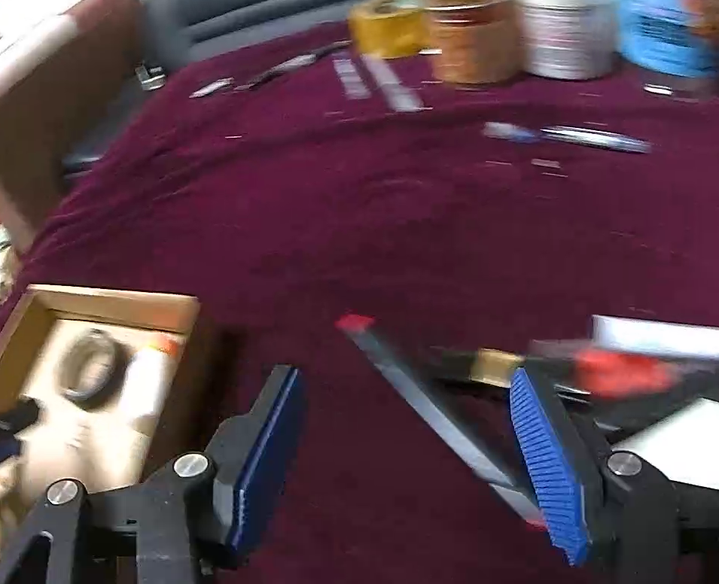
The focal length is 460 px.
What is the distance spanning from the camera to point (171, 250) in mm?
361

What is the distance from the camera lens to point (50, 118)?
1118 mm

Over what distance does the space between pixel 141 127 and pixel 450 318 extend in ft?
1.678

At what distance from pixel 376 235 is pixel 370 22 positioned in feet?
0.936

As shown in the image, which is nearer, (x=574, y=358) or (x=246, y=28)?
(x=574, y=358)

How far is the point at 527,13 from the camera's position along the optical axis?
1.026 feet

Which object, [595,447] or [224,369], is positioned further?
[224,369]

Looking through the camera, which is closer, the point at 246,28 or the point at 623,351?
the point at 623,351

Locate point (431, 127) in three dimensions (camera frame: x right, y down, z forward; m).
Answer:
(0.057, -0.133, 0.355)

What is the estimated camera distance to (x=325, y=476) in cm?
21.6

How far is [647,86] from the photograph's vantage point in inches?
11.95

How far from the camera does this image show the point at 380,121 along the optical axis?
38.1cm

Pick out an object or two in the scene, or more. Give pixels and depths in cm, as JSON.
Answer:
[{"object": "tape roll", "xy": [566, 1], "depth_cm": 29.0}, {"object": "box", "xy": [114, 303], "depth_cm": 29.3}]

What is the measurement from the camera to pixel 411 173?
329mm

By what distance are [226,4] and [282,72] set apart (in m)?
1.015

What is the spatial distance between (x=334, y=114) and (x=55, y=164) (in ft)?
3.956

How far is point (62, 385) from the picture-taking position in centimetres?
27.7

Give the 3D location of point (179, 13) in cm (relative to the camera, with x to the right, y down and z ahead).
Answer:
(-62.7, -90.6, 126.1)
